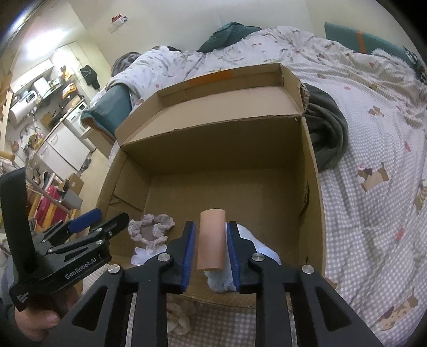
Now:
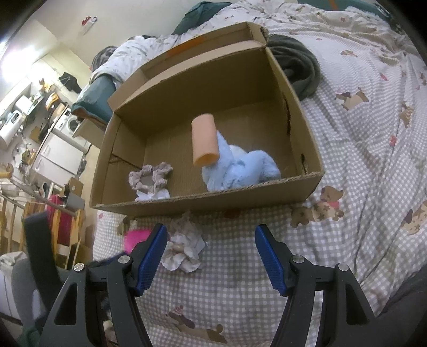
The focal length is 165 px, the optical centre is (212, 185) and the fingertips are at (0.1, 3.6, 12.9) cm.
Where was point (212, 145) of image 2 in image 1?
[219, 257]
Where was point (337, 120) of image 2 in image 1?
[352, 202]
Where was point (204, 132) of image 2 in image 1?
[212, 236]
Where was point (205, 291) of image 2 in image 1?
out of view
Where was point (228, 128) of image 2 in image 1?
[238, 194]
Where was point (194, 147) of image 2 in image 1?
[200, 252]
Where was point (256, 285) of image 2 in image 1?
out of view
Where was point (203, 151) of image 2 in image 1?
[209, 264]
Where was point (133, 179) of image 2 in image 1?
[133, 229]
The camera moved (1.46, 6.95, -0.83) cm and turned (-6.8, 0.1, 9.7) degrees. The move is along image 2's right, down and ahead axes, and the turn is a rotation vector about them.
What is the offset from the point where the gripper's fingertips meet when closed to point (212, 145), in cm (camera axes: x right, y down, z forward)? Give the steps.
Match in image 1: (219, 257)
Lens distortion: small
With the camera's turn undone = (219, 257) rotated by (6.8, -0.1, -9.7) degrees = (228, 233)
Parallax in y = 233 − 145 = 88 px
Pixels from centre = 233 − 185 = 48 px
Depth = (focal length × move down − pixels from centre × move ahead) ÷ parallax = (165 × 6.95 − 48 × (-0.83)) ÷ 88 = (1146.75 − (-39.84)) ÷ 88 = 1186.59 ÷ 88 = 13.5 cm
Right of the camera = (x − centre x) × depth ÷ focal length = (212 − 212) × 13.5 ÷ 165 = 0.0 cm
Down from the camera = (y − centre y) × depth ÷ focal length = (145 − 185) × 13.5 ÷ 165 = -3.3 cm
From the fingertips = (right, down, depth) − fingertips = (0.0, -3.3, 13.5) − (0.1, 3.6, 12.9) = (-0.1, -6.9, 0.6) cm
Is that point where the fingertips would close? no
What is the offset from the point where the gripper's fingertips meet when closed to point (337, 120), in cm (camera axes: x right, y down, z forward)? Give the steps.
Match in image 1: (352, 202)
Lens distortion: too large to triangulate
Depth ≈ 18.5 cm
Right of the camera ≈ 19.3 cm
Down from the camera ≈ -10.0 cm
From the fingertips = (right, down, depth) − fingertips = (19.3, -10.0, 18.5) − (0.1, 3.6, 12.9) = (19.2, -13.6, 5.6) cm
Is that point where the fingertips would close? no
